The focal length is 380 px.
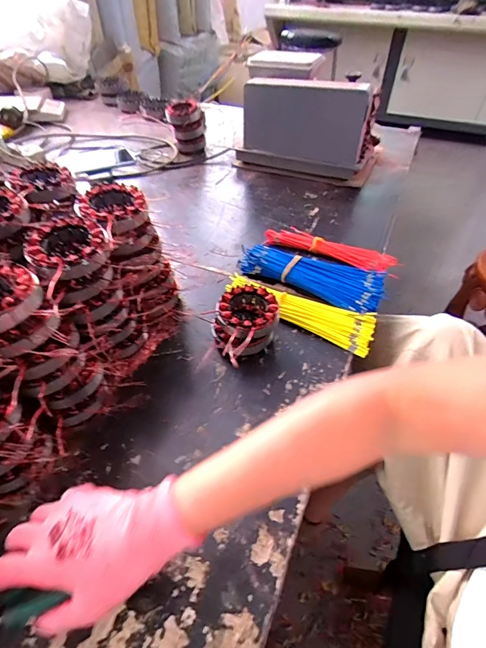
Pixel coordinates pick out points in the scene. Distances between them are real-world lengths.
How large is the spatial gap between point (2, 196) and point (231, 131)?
0.82 meters

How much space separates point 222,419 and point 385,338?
0.31 m

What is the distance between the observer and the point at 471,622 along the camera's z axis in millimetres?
372

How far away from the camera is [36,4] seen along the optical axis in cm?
142.3

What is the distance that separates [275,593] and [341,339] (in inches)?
12.89

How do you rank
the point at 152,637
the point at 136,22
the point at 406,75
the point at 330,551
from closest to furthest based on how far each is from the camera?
1. the point at 152,637
2. the point at 330,551
3. the point at 136,22
4. the point at 406,75

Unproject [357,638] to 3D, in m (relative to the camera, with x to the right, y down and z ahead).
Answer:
(0.224, 0.618, 0.741)

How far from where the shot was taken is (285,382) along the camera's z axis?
0.51 metres

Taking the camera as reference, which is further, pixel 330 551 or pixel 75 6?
pixel 75 6

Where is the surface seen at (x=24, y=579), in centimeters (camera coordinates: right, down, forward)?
(-15.9, 18.6, 27.5)

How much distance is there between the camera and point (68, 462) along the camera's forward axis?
43.3 cm

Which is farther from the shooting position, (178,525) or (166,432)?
(166,432)

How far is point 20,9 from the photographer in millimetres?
1442

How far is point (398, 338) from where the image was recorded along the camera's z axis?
59.6cm

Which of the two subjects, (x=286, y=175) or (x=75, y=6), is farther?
(x=75, y=6)

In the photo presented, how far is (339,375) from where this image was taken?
51.6 centimetres

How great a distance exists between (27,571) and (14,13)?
193.3 centimetres

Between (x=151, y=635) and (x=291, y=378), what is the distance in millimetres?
308

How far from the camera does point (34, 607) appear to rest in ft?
0.92

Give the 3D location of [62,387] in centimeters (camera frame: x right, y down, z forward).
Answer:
(-20.4, 7.2, 42.9)

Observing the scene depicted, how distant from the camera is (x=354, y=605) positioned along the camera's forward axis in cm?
78.4

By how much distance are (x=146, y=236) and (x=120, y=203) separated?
2.33 inches

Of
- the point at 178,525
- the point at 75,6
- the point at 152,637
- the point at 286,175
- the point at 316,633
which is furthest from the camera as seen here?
the point at 75,6
